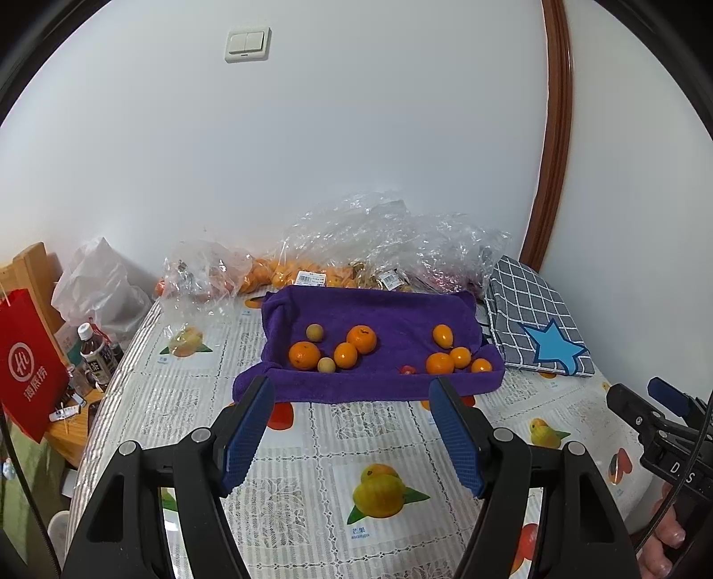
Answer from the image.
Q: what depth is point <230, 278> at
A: 17.9 in.
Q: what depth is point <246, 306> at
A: 18.6 in.
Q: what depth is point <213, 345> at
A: 14.9 in.
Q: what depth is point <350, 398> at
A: 12.8 in.
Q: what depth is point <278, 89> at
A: 16.2 in.
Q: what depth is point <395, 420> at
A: 12.3 in.
